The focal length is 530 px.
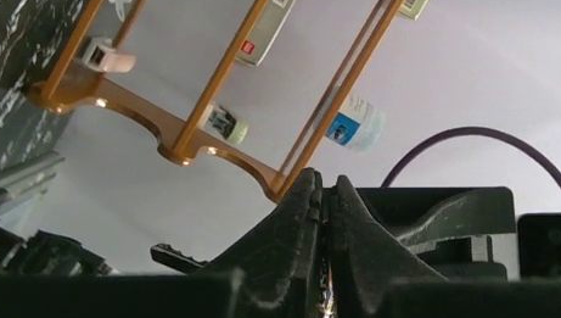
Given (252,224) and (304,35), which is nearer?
(304,35)

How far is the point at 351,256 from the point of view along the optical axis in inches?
3.31

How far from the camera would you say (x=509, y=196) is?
9.96 inches

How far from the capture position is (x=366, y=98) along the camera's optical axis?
859 millimetres

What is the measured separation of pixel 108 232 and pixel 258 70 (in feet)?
1.150

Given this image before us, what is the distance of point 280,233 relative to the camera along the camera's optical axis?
0.317 ft

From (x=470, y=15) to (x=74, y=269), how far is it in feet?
2.261

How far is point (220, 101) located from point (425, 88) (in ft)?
1.107

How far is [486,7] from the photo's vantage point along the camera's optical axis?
2.754 feet

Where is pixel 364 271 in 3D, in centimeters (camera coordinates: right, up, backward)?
(1.2, -1.6, -7.8)

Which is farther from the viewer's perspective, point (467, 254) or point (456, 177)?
point (456, 177)

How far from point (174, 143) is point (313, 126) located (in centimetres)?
17.9

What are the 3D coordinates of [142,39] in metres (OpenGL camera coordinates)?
(-0.205, 0.181, -0.803)

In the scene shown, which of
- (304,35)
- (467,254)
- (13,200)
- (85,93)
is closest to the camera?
(467,254)

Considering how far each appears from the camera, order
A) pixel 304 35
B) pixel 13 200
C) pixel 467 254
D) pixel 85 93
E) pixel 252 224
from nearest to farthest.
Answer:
pixel 467 254, pixel 85 93, pixel 13 200, pixel 304 35, pixel 252 224

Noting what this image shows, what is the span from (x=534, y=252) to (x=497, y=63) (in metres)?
0.661

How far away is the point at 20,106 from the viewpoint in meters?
0.555

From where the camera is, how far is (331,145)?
2.860 feet

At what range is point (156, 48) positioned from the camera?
31.79 inches

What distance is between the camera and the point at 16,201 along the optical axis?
72.9 centimetres

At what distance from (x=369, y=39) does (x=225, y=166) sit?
1.181 feet

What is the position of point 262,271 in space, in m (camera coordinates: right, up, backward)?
(-0.002, -0.016, -0.080)

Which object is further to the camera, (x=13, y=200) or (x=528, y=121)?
(x=528, y=121)
